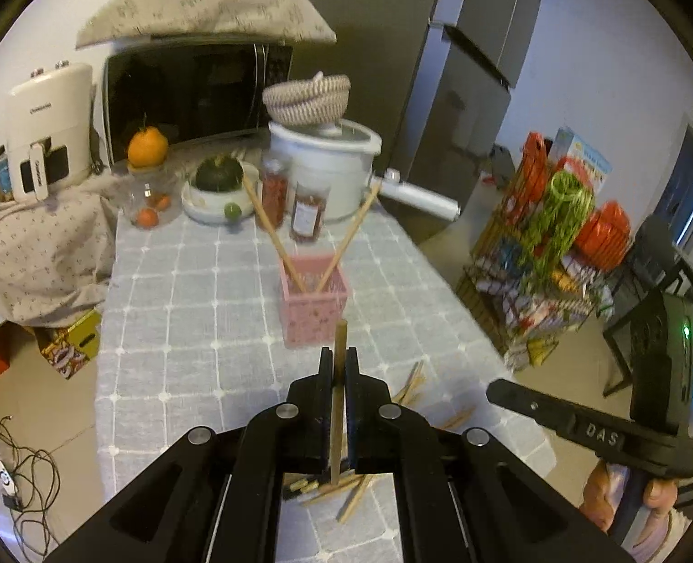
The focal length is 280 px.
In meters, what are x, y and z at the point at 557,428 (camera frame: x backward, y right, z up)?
(-0.110, 0.121, -0.083)

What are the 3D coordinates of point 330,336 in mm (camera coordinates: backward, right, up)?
(-372, -21, -73)

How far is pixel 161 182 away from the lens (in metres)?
0.453

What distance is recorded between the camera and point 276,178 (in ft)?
1.511

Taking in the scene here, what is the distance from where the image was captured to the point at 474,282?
725 mm

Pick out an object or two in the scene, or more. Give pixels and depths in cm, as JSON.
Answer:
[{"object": "basket", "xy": [313, 309], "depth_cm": 32.2}, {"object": "white pot", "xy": [327, 172], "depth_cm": 49.1}, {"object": "table", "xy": [181, 309], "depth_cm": 36.0}]

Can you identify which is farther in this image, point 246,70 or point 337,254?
point 246,70

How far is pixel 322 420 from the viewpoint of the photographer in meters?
0.073

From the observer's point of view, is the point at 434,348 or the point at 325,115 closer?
the point at 434,348

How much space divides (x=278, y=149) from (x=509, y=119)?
2.676 metres

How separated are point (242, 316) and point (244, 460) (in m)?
0.353

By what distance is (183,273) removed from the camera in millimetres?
406

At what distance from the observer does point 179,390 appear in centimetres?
27.8

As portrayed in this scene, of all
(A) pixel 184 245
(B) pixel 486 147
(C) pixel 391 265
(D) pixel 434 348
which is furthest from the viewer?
(B) pixel 486 147

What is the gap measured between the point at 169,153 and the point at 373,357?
0.594m

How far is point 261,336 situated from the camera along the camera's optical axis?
367mm

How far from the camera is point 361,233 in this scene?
23.13 inches

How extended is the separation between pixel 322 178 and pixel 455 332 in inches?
14.27
